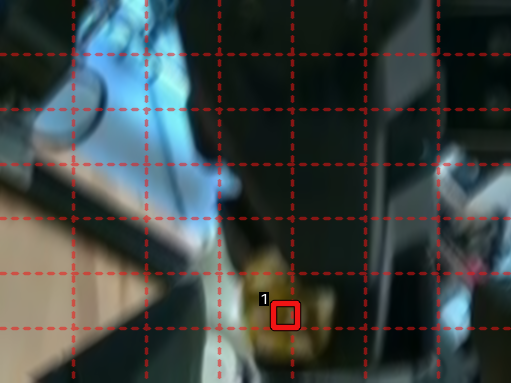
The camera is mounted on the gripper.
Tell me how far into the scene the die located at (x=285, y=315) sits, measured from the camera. Approximately 4.1 in.
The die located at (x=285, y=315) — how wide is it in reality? I'd say 0.6 in.
